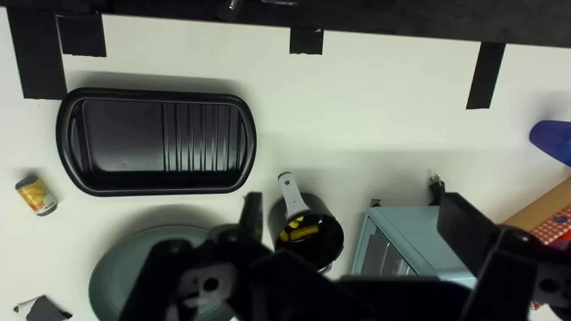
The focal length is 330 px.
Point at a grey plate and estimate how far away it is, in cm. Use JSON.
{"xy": [125, 268], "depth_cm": 54.6}
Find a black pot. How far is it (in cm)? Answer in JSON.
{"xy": [327, 236], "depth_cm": 53.8}
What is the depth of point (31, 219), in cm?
47.4
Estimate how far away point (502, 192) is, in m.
0.679
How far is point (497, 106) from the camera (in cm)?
58.2
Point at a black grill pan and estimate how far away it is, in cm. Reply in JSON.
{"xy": [156, 143], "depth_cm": 47.3}
